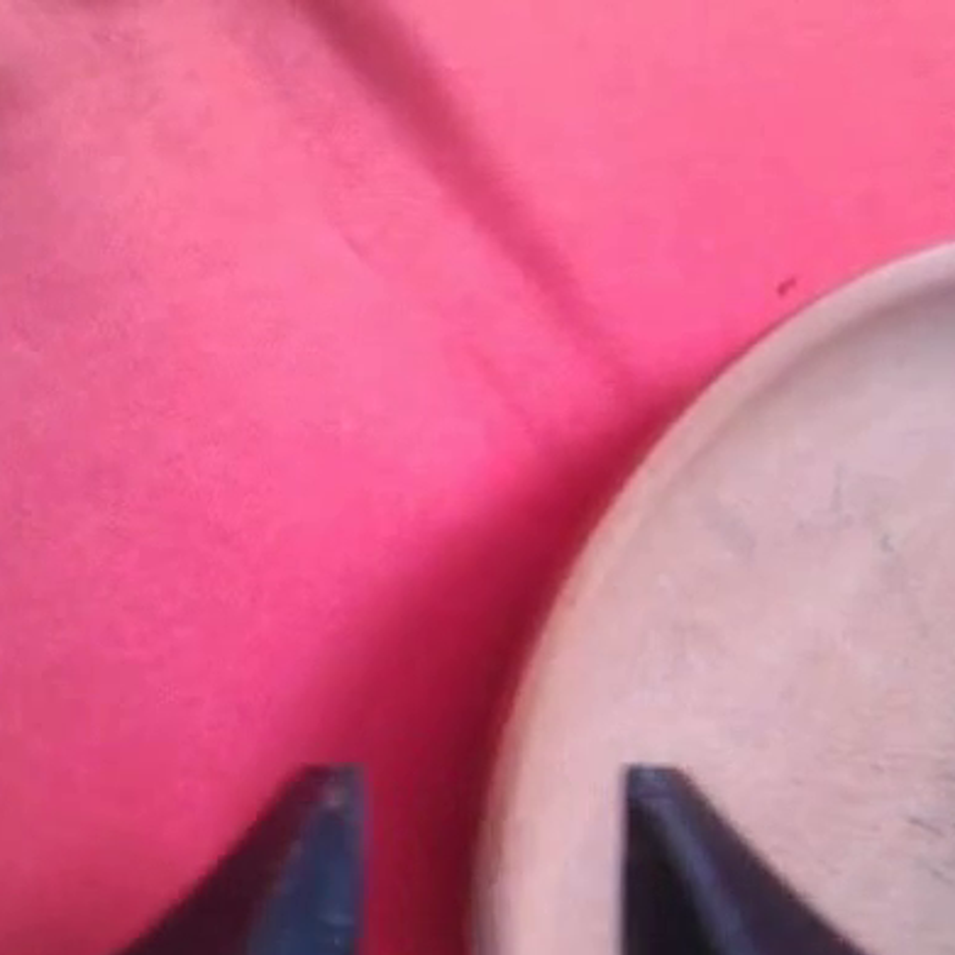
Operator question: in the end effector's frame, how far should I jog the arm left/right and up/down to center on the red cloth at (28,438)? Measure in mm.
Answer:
Shift 46 mm left and 39 mm up.
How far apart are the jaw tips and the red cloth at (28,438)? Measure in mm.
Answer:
It measures 62 mm.
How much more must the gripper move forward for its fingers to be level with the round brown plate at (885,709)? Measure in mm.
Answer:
36 mm from the fingertips.
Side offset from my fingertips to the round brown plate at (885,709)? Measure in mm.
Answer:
Estimate: 50 mm right.
